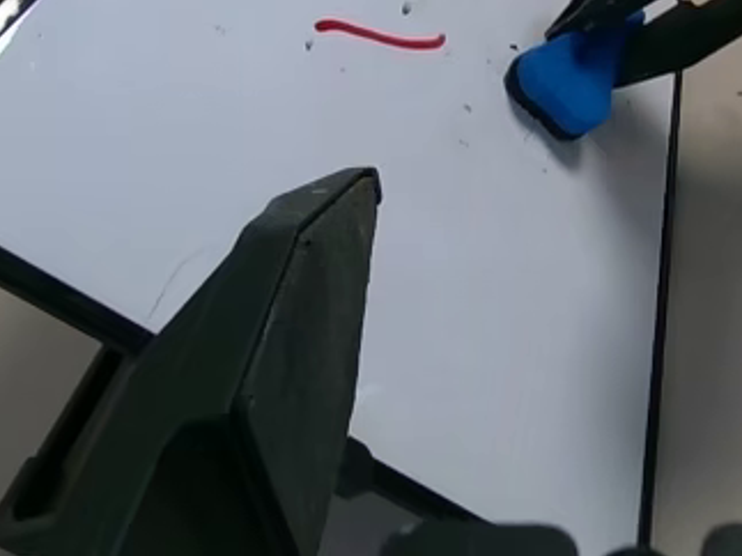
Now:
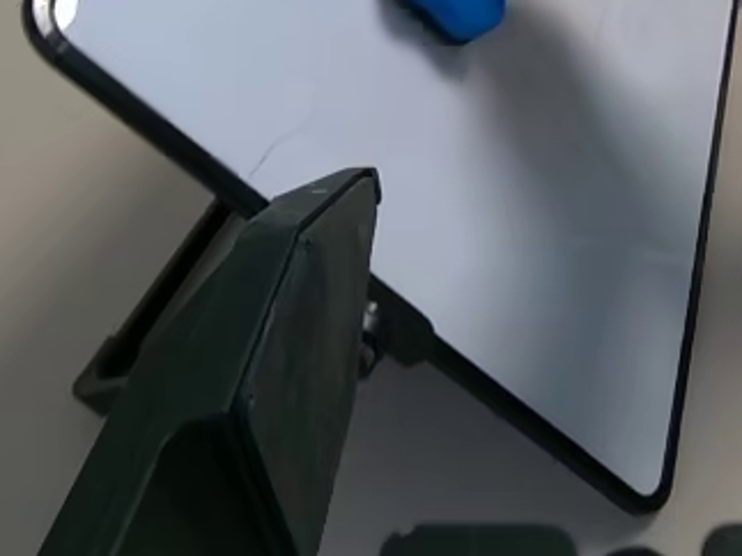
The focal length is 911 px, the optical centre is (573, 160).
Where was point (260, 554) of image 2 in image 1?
on the gripper
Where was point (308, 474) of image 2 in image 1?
on the gripper
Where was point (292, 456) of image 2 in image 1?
on the gripper
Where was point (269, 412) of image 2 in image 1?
on the gripper
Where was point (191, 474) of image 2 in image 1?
on the gripper
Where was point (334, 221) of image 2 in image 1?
on the gripper
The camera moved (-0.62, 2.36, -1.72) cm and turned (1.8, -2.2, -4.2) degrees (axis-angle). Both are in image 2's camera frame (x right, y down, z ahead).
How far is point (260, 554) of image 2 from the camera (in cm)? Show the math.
Match in image 1: it moves with the camera, so can't triangulate
Depth ≈ 8.1 cm
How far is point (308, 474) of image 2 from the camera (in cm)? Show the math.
Match in image 1: it moves with the camera, so can't triangulate
Depth ≈ 8.6 cm
